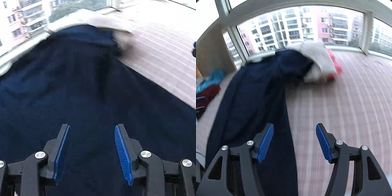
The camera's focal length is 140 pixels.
(1) Quick one: depth of the long navy blue garment near x=86, y=95 in mm? A rough figure will do. Tell me briefly.
Solution: About 278 mm.
(2) Quick one: depth of the checked pink tablecloth near x=175, y=63 in mm? A rough figure will do. Tell me briefly.
Solution: About 347 mm.
(3) Quick one: depth of the spot at pixel x=160, y=135 in mm? A rough figure will do. Tell me briefly.
Solution: About 227 mm.
(4) Quick one: depth of the spot at pixel x=86, y=163 in mm? A rough figure will do. Tell me briefly.
Solution: About 208 mm.
(5) Quick one: depth of the spot at pixel x=80, y=106 in mm? A rough figure will do. Tell me briefly.
Solution: About 266 mm.
(6) Quick one: depth of the spot at pixel x=26, y=68 in mm? A rough figure will do. Tell me briefly.
Solution: About 322 mm.
(7) what is distance of the spot at pixel x=166, y=37 to the camera
Measure in mm. A rough figure will do. Tell me briefly.
Solution: The spot at pixel x=166, y=37 sits about 445 mm away.
(8) the camera and the spot at pixel x=83, y=151 more than 100 mm apart? Yes or no?
Solution: Yes.
